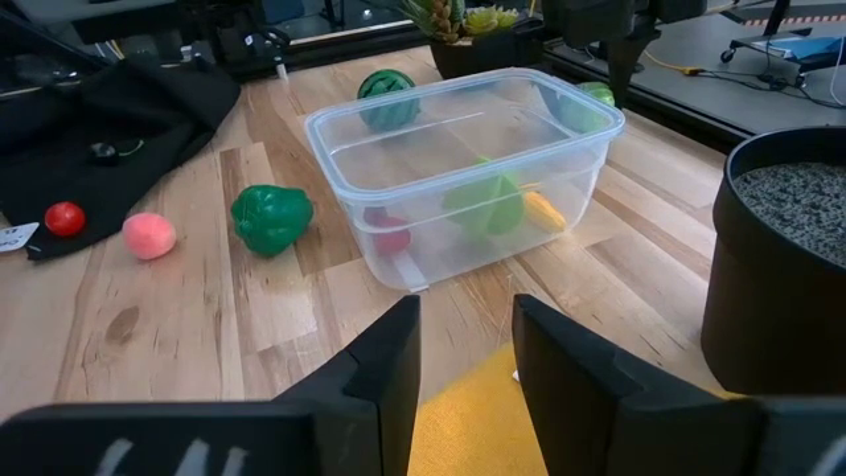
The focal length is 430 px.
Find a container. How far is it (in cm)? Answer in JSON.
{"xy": [463, 130], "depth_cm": 33.7}
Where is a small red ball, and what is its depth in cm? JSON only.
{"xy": [66, 216], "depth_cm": 33.0}
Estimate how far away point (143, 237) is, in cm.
29.9
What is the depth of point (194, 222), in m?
0.345
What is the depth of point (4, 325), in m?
0.268
